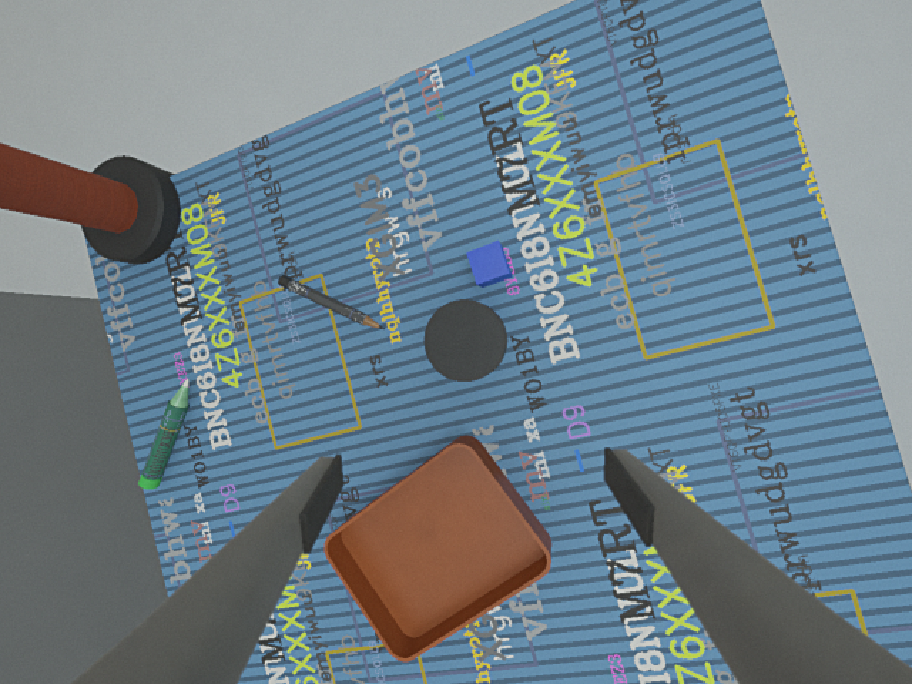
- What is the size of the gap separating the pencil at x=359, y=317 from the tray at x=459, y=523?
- ~9.9 centimetres
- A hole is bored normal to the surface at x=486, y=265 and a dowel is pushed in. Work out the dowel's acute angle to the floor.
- ~90°
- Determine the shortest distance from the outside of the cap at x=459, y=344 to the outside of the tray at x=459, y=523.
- ~4.1 centimetres
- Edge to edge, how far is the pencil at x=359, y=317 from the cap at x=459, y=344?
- ~3.6 centimetres
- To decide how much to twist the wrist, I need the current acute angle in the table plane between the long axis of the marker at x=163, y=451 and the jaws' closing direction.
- ~64°
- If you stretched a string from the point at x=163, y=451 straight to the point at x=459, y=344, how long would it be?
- ~27.6 centimetres
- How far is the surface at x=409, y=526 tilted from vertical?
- ~90°
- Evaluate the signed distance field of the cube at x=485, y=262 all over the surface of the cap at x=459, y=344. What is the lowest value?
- ~1.1 centimetres
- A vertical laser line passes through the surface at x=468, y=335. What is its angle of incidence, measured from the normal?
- ~0°
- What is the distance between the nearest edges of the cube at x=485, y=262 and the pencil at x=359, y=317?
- ~8.1 centimetres
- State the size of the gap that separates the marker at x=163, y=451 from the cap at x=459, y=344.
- ~21.4 centimetres
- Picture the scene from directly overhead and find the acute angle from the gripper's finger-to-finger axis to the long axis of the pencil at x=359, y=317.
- ~26°
